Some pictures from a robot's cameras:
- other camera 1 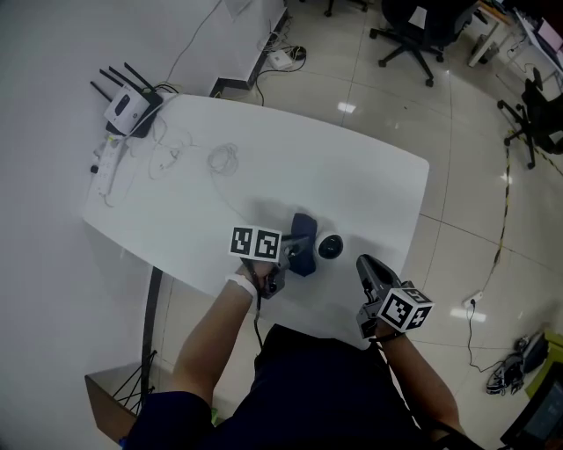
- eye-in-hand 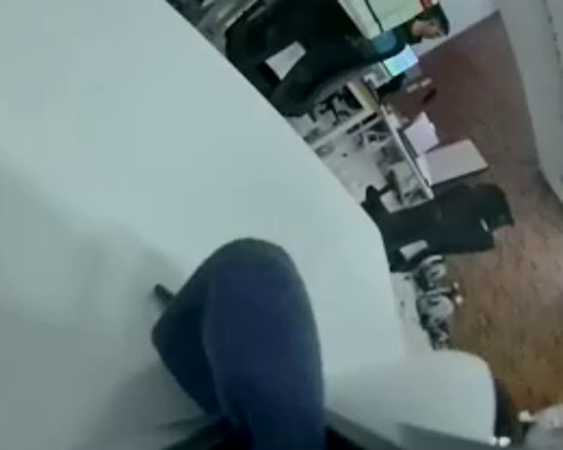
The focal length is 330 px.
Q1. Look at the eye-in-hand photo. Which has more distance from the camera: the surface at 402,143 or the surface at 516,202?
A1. surface at 516,202

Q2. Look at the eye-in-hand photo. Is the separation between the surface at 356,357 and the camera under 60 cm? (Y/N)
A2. Y

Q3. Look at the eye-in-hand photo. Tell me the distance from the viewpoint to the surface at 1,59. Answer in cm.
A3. 11.6

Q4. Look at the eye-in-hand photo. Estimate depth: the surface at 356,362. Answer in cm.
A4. 25.9

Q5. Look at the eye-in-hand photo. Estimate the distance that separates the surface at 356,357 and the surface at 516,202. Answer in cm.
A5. 565.4

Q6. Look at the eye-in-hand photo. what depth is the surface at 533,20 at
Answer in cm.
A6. 261.7

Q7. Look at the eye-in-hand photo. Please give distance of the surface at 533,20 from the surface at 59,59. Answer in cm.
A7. 418.6

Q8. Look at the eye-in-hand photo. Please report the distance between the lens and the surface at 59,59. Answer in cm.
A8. 14.6

